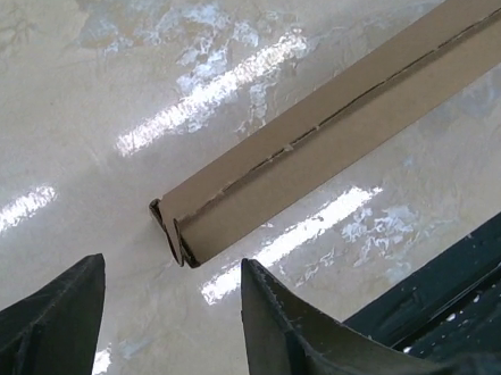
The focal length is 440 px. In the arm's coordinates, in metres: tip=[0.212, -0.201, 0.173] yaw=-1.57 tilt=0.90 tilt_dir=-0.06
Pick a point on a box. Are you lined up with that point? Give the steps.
Box: pixel (359, 122)
Where the gripper would land, going straight down: (165, 241)
Offset right in the picture ≈ 0.078 m
Offset up in the picture ≈ 0.056 m
Picture right, in the arm's axes = (cos(yaw), sin(yaw)) = (cos(-1.57), sin(-1.57)) = (0.001, -1.000)
Picture up, in the arm's axes = (-sin(yaw), cos(yaw)) = (1.000, 0.001)
Move = offset right × picture right + offset up × picture up = 0.078 × (0.001, -1.000) + 0.056 × (1.000, 0.001) = (0.056, -0.078) m
Goal = tip + move = (0.212, -0.201) + (0.056, -0.078) = (0.268, -0.279) m
Length of the move = √(0.056² + (-0.078)²) = 0.096 m
Lined up (within 0.02 m)? 0.096 ≥ 0.02, so no
